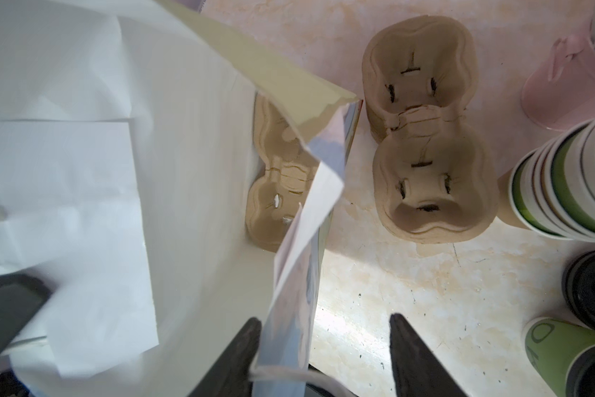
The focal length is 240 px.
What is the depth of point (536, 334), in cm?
26.9
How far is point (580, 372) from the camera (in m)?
0.20
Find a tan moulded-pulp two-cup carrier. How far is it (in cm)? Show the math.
Location: (432, 163)
Edge pixels: (414, 17), (442, 242)
Size in the image = √((442 - 414)² + (242 - 17)²) = 227 px
Real size ≈ 21.8 cm
Depth = focal length · real size / size in the image = 240 · 21.8 / 227 = 23.0 cm
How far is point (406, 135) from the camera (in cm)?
24.0
